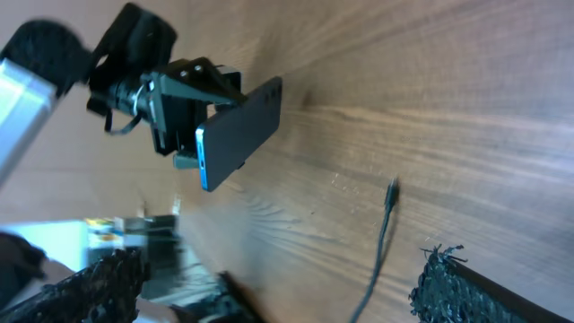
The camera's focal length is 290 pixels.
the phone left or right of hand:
Left.
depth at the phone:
29.5cm.
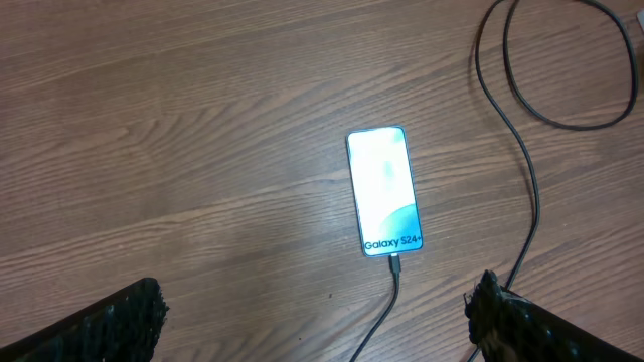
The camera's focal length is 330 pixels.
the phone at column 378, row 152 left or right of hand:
Right.
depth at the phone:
41.3cm.
